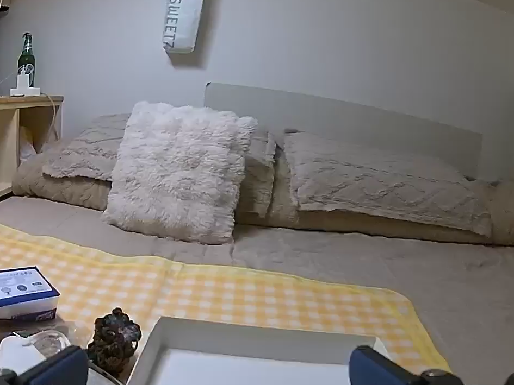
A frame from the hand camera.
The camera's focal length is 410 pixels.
Claim one: the blue tissue pack is bigger than the fluffy white cushion located at x=178, y=171. Claim two: the fluffy white cushion located at x=178, y=171 is bigger than the blue tissue pack. Which claim is false, claim two or claim one? Answer: claim one
Which would be more likely to stick out past the edges of a small coaster if placed on it, the fluffy white cushion located at x=178, y=171 or the blue tissue pack? Answer: the fluffy white cushion
